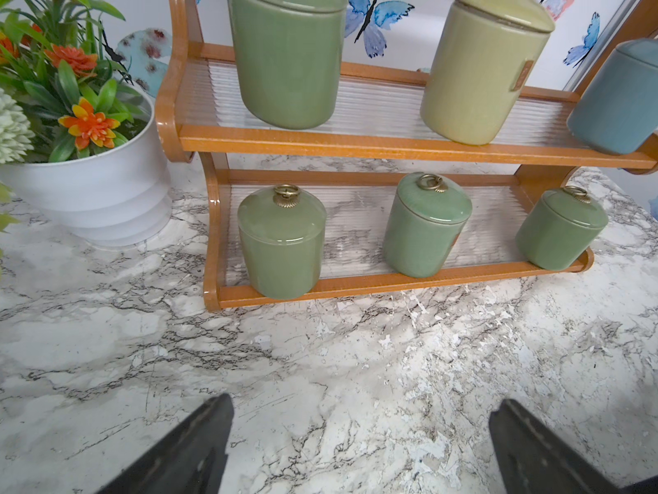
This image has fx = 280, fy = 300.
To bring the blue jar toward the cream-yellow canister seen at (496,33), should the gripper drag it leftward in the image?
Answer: yes
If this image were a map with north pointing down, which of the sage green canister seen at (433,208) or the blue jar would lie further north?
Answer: the sage green canister
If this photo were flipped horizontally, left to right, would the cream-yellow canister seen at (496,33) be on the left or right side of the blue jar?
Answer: right
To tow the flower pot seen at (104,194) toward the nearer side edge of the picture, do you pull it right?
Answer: no
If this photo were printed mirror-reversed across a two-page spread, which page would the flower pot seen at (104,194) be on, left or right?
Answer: right
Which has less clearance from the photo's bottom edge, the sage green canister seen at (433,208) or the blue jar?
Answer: the sage green canister
